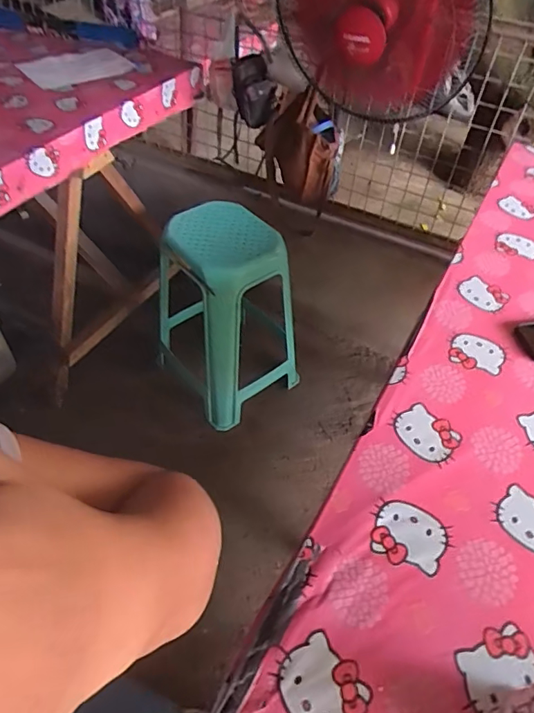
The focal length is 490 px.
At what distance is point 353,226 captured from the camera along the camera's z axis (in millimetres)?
1623

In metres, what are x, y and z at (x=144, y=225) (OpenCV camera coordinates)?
(-0.404, -0.432, 1.598)

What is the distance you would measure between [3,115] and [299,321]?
1.159m

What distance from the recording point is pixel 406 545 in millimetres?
535

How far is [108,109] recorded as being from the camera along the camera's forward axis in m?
1.247

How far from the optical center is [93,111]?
4.106ft

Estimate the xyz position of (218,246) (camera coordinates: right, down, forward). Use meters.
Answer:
(-0.133, -0.300, 1.321)

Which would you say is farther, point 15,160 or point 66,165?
point 66,165

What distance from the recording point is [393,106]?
1.323 metres

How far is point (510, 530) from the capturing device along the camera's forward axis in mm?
554

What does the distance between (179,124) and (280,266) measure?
801 millimetres

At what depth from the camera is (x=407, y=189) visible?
148.3cm

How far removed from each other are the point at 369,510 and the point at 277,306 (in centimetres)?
157.0

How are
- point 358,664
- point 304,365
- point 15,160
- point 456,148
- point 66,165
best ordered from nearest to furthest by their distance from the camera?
point 358,664, point 15,160, point 66,165, point 456,148, point 304,365

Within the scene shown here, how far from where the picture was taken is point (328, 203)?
1590 mm

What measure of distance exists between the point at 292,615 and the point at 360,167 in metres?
1.351

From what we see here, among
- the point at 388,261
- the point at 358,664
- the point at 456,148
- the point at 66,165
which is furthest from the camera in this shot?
the point at 388,261

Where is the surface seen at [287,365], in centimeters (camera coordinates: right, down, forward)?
(7.0, 3.2, 165.9)

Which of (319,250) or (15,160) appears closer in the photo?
(15,160)

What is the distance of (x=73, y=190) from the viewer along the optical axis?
51.85 inches

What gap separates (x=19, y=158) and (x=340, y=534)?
3.432 ft

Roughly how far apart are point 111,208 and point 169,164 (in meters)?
0.371
